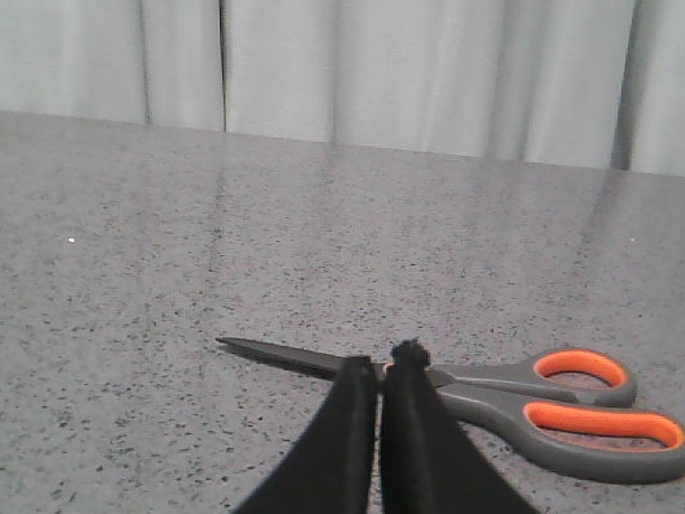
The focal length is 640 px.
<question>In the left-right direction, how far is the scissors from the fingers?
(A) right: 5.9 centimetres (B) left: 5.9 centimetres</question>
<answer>(A) right: 5.9 centimetres</answer>
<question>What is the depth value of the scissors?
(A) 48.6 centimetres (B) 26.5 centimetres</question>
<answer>(B) 26.5 centimetres</answer>
